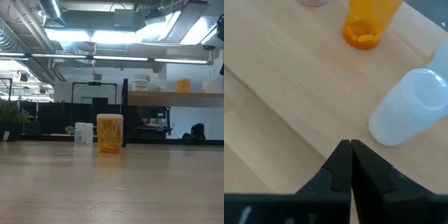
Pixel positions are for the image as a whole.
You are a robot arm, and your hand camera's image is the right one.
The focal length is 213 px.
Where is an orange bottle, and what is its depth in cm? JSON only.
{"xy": [366, 20], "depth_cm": 17.7}
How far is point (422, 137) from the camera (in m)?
0.175
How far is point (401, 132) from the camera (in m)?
0.137
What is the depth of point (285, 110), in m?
0.168
